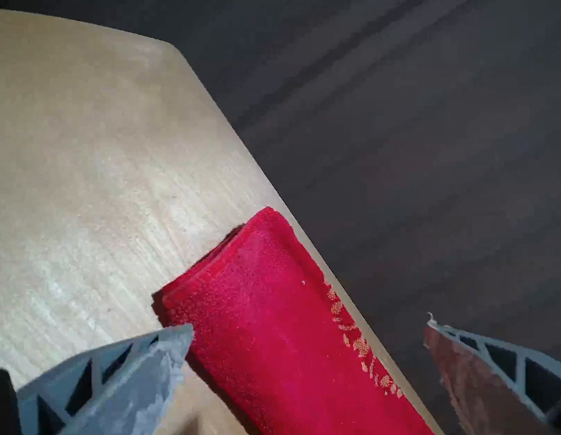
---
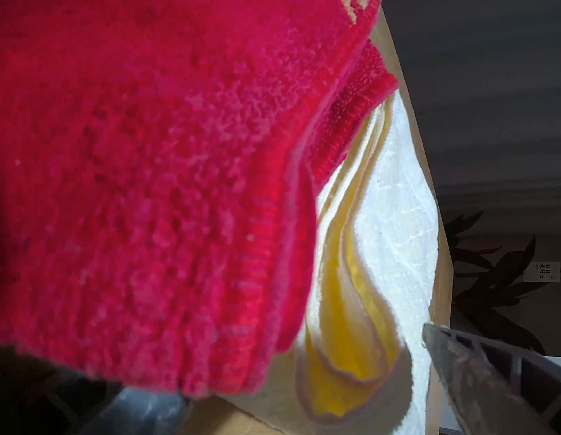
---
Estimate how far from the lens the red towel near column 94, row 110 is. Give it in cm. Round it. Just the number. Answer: 5
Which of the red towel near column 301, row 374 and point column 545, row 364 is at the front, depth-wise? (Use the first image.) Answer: point column 545, row 364
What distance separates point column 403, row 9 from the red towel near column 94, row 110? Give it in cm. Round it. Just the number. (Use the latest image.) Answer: 95
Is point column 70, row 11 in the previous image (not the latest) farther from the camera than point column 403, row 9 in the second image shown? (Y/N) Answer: Y
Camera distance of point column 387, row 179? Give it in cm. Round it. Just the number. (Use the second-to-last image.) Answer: 92
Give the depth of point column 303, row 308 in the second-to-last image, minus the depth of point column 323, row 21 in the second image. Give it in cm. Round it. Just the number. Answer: 19
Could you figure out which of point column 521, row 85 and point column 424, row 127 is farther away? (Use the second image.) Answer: point column 424, row 127
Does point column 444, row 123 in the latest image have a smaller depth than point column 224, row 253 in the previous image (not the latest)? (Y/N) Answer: N
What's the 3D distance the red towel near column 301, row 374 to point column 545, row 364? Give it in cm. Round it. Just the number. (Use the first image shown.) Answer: 19
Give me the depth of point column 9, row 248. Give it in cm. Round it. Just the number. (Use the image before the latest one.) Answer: 14
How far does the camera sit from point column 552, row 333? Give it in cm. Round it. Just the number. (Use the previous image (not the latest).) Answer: 89
